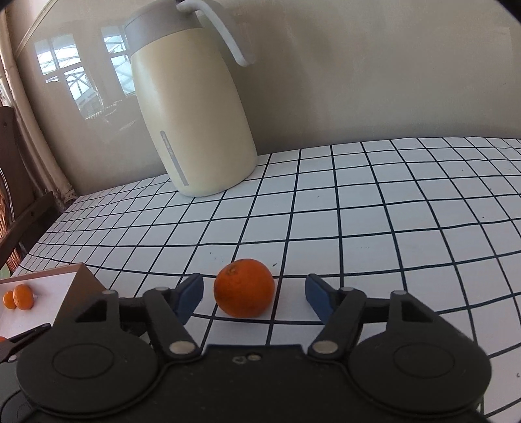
How far should the jaws open to grab the orange @ (245, 285)? Reply in plain English.
Answer:
4.1 centimetres wide.
Which is farther from the spot the photo was taken from, the box @ (51, 293) or the orange @ (245, 285)? Reply in plain English.
Answer:
The farther one is the box.
